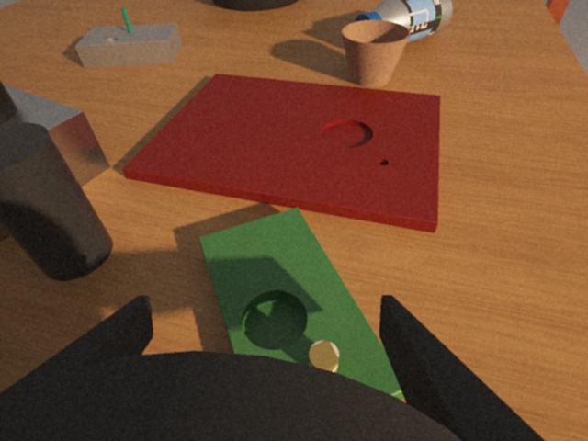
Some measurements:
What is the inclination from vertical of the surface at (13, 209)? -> 0 deg.
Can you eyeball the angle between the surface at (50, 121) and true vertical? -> 89 deg.
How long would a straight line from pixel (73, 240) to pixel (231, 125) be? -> 0.135 m.
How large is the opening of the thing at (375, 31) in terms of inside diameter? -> 0.053 m.
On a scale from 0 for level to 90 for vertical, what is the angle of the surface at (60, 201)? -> 90 deg.
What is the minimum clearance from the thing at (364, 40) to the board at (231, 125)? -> 0.015 m.
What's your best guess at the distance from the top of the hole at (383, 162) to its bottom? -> 0.004 m.
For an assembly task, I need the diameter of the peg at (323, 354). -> 0.010 m.
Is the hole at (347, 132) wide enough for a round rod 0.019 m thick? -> Yes.
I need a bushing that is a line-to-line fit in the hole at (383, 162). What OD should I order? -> 0.007 m.
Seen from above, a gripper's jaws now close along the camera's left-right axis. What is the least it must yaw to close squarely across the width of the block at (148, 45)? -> 87 deg.
